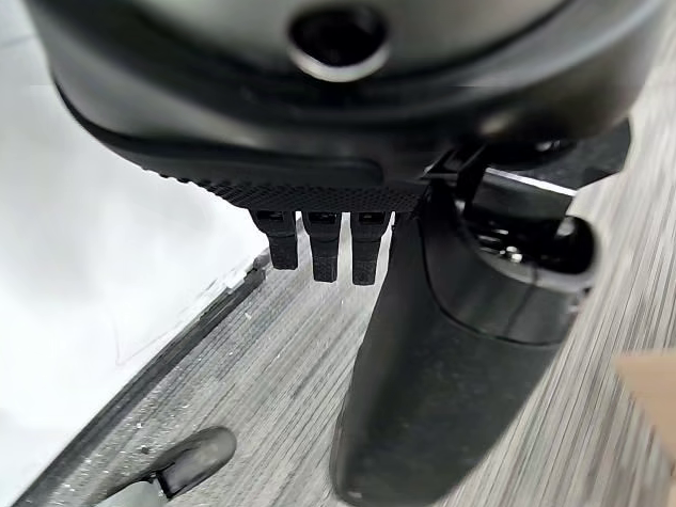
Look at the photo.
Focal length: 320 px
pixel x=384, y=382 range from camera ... 6.7 centimeters
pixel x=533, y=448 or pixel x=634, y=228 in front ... Pixel x=533, y=448
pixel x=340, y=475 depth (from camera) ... 8.4 centimeters
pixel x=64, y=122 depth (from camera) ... 15.2 centimeters
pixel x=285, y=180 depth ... 6.5 centimeters
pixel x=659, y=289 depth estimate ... 82.5 centimeters
